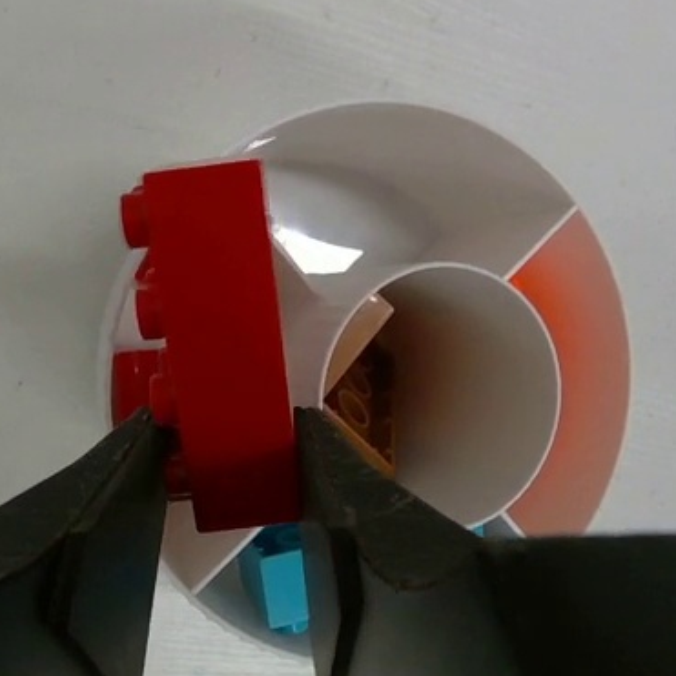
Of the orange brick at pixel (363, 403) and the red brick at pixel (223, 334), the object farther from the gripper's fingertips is the orange brick.
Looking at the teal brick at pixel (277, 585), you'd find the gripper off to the left in this shot.
